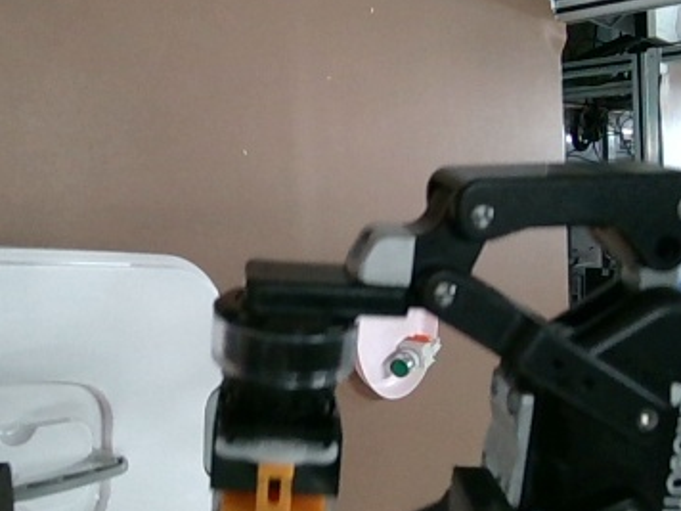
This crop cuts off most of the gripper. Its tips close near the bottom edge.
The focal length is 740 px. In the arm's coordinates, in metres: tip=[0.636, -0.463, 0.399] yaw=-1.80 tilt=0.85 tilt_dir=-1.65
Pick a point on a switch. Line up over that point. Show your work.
Switch: pixel (276, 448)
Spot straight below the gripper: (226, 505)
Error right in the picture ≈ 0.006 m
Error up in the picture ≈ 0.013 m
Picture right, in the arm's axes = (cos(yaw), sin(yaw)) = (cos(-1.80), sin(-1.80)) = (-0.227, -0.974)
Picture up, in the arm's axes = (-sin(yaw), cos(yaw)) = (0.974, -0.227)
Move = error right × picture right + error up × picture up = 0.006 × (-0.227, -0.974) + 0.013 × (0.974, -0.227) = (0.011, -0.009) m
Target = tip + move = (0.636, -0.463) + (0.011, -0.009) = (0.647, -0.472) m
Length of the move = √(0.011² + (-0.009)²) = 0.014 m
Lined up before moving (within 0.02 m)? 0.014 < 0.02, so yes
